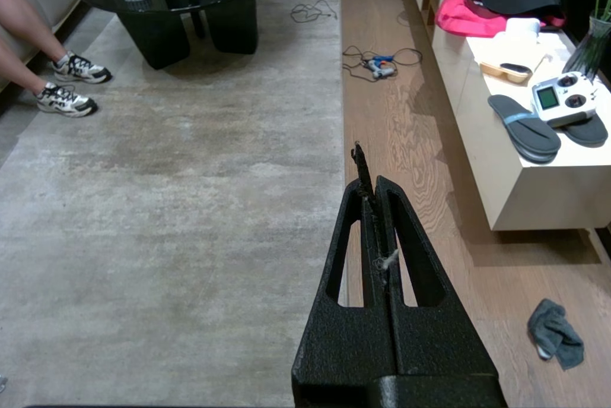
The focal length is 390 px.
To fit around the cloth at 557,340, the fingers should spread 4.4 inches.
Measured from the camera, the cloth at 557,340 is 42.9 inches away.
